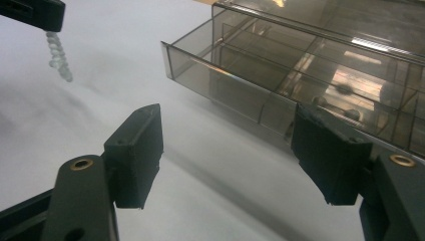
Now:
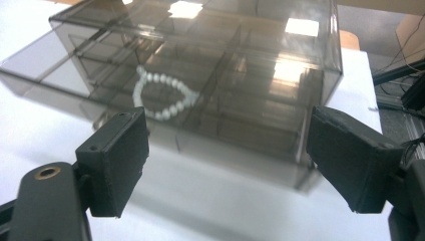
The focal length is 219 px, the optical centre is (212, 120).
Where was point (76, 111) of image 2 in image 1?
[242, 109]
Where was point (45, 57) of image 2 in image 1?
[200, 43]
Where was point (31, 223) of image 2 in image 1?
on the gripper
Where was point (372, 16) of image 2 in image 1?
out of view
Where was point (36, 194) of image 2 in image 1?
on the gripper
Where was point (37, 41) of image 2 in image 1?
[201, 25]
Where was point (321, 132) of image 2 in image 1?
on the gripper
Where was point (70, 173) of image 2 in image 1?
on the gripper
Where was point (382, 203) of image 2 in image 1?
on the gripper
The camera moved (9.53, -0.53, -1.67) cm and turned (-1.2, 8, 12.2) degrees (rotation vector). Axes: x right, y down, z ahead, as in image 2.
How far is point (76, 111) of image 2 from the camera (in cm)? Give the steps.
Match in image 1: (242, 109)
Lens distortion: small
Corrected for the turn = (242, 109) rotated by (1.2, -8, -12.2) degrees = (208, 102)
Disparity in x = 208 - 76 = 132 px
Pixels from centre = 208 - 212 = -4 px
Depth = (focal length · move right - pixels from centre · move ahead) / disparity = (219 · 9.53 - (-4) · (-1.67)) / 132 = (2087.07 - 6.68) / 132 = 2080.39 / 132 = 15.8 cm
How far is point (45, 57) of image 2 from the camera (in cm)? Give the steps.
Match in image 1: (200, 43)
Lens distortion: small
Corrected for the turn = (200, 43) rotated by (1.2, -8, -12.2) degrees = (152, 44)
Disparity in x = 152 - 45 = 107 px
Pixels from centre = 152 - 212 = -60 px
Depth = (focal length · move right - pixels from centre · move ahead) / disparity = (219 · 9.53 - (-60) · (-1.67)) / 107 = (2087.07 - 100.2) / 107 = 1986.87 / 107 = 18.6 cm
